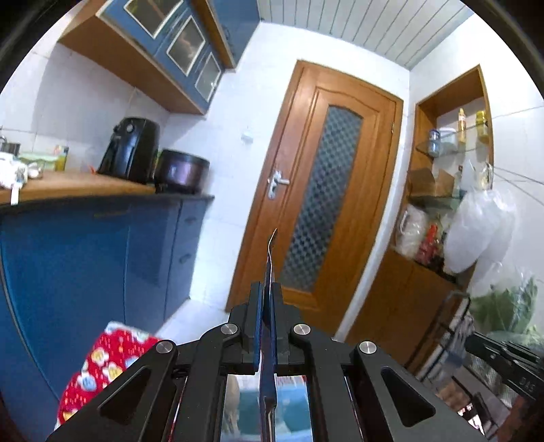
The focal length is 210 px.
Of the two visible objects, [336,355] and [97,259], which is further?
[97,259]

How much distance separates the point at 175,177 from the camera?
3.333 feet

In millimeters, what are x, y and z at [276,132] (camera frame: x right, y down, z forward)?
(53, -648, 1239)

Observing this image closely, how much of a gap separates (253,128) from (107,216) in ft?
3.558

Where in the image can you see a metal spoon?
[270,258]

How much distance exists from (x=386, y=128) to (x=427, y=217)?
70.1cm

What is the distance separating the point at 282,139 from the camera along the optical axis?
1.243 metres

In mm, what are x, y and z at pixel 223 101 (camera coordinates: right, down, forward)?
(-309, -918, 1232)

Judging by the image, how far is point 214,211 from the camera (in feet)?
4.468

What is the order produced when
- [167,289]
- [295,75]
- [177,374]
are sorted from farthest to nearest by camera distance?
[295,75]
[167,289]
[177,374]

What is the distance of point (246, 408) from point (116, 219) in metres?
0.592

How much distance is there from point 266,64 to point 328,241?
1.356m

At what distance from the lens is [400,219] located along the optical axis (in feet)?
3.651

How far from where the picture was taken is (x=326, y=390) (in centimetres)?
4.9

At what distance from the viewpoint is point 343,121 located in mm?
1207

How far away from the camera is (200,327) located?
1198 millimetres

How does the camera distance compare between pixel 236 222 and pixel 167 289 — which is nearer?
pixel 167 289

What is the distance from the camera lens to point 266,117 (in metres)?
1.243
